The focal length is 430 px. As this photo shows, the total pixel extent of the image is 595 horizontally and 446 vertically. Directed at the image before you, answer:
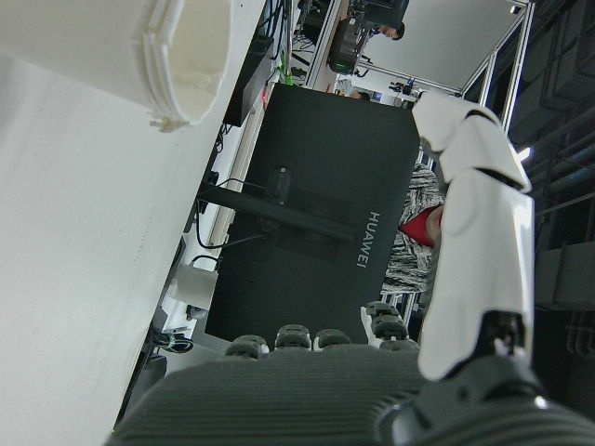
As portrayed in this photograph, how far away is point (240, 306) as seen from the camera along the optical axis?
847 mm

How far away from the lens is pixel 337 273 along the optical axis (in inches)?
32.20

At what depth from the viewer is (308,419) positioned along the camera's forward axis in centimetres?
8.2

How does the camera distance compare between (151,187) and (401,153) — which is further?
(401,153)

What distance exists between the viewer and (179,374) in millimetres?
94

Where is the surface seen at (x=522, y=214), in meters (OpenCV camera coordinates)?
(0.049, -0.003, 0.094)

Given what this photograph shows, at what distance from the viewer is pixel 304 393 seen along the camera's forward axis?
0.288 feet

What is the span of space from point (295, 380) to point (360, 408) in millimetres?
15

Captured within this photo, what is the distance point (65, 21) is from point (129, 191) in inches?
10.60

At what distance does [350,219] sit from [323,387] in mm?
741

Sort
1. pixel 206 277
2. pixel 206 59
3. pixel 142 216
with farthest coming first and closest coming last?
pixel 206 277, pixel 142 216, pixel 206 59

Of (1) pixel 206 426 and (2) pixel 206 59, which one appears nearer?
(1) pixel 206 426

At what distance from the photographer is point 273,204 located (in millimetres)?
760

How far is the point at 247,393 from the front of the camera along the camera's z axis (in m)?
0.088

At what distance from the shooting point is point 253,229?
85.1cm

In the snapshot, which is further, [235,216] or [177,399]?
[235,216]

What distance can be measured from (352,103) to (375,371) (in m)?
0.810

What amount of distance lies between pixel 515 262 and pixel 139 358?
73.5 centimetres

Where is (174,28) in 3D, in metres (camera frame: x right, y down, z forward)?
(-0.049, -0.079, 0.171)

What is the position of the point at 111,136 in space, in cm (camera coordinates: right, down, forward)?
(-16.1, -7.7, 36.9)

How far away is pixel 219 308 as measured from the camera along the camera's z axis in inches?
33.69

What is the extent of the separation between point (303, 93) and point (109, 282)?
0.580 m

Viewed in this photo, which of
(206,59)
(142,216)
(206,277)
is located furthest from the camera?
(206,277)
